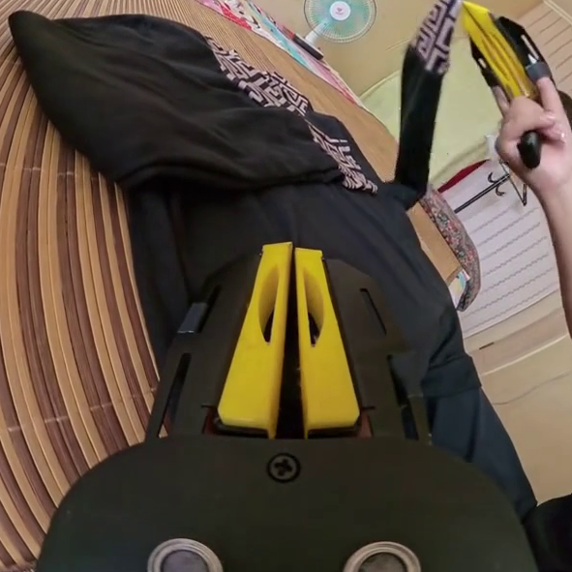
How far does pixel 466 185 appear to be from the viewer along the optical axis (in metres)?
1.94

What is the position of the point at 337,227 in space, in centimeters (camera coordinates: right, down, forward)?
(5.1, -5.7, 26.4)

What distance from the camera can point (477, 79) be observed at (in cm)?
139.7

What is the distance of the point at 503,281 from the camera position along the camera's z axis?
6.464 ft

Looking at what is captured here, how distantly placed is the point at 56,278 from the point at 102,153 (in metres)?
0.07

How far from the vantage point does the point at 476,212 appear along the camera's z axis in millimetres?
1970

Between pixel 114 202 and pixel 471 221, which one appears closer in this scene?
pixel 114 202

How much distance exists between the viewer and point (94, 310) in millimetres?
100

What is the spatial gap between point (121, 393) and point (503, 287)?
2.76m

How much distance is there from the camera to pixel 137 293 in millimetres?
121

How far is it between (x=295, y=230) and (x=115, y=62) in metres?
0.20

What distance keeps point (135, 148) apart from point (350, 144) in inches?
16.28

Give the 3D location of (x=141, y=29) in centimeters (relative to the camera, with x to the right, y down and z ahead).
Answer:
(-15.9, -26.1, 18.1)

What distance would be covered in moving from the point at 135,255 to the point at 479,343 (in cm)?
283.8

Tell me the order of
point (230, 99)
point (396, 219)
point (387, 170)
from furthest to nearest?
1. point (387, 170)
2. point (396, 219)
3. point (230, 99)

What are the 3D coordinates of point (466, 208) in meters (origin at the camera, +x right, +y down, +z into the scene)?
(1.587, -0.642, 2.004)

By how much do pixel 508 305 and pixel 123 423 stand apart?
2.81 meters

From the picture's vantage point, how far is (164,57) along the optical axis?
0.18 meters

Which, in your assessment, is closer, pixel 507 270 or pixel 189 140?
pixel 189 140

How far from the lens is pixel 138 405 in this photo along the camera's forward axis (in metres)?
0.10

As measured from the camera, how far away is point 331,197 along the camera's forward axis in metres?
0.28

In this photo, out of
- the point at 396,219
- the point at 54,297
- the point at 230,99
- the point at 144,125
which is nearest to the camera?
the point at 54,297
